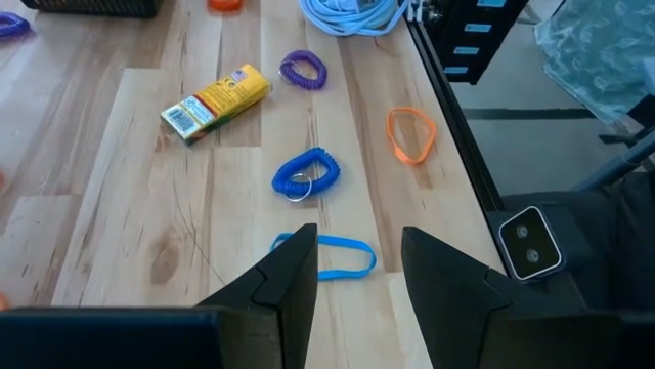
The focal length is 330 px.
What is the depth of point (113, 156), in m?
0.270
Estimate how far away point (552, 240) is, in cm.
21.2
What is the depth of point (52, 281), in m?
0.215
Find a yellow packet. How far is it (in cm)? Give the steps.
Location: (206, 111)
Edge pixels: (174, 129), (262, 76)
Size in the image = √((262 − 174)² + (129 − 76)²) = 103 px
Physical size ≈ 9.5 cm
Distance from the camera = focal length × physical size ÷ size in the image = 330 × 9.5 ÷ 103 = 30.4 cm
